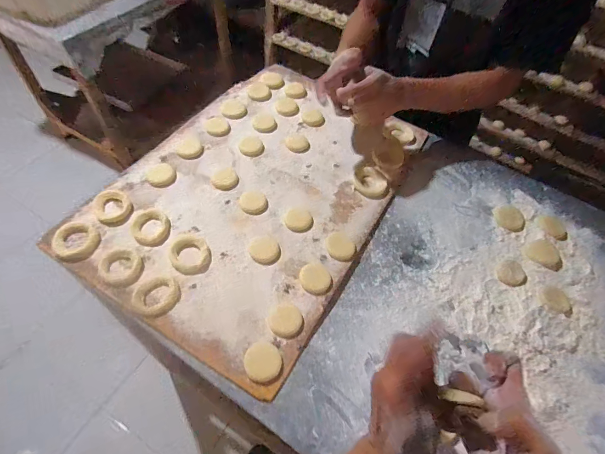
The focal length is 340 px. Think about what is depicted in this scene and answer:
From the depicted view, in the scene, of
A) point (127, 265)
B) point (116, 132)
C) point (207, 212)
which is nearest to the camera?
point (127, 265)

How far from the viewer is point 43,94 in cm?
171.1

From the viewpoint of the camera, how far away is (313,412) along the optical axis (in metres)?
0.418

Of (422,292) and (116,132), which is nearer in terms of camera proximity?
(422,292)

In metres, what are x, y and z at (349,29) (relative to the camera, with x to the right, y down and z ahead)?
(0.110, -0.461, 0.792)

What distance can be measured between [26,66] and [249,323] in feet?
6.174

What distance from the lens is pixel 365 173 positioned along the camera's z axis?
0.644 m

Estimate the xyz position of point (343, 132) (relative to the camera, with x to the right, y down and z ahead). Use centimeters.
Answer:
(8.6, -19.7, 70.9)

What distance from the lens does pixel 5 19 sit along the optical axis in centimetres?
127.8

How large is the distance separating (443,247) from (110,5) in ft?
5.082

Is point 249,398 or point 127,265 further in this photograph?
point 127,265

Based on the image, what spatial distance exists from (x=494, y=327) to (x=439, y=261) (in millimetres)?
124

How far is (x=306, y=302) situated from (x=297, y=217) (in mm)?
152

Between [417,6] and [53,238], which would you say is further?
[417,6]

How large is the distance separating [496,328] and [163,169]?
0.601 metres

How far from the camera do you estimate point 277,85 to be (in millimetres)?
768

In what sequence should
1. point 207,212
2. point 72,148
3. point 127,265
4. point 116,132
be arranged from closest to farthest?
point 127,265, point 207,212, point 116,132, point 72,148

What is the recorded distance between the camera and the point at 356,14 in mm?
766

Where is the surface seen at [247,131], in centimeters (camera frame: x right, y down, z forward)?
(-11.1, -19.2, 68.3)

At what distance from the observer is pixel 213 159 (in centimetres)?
63.9

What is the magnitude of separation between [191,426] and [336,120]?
45.43 inches

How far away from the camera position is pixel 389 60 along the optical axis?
2.522ft

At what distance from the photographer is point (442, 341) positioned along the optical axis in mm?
491
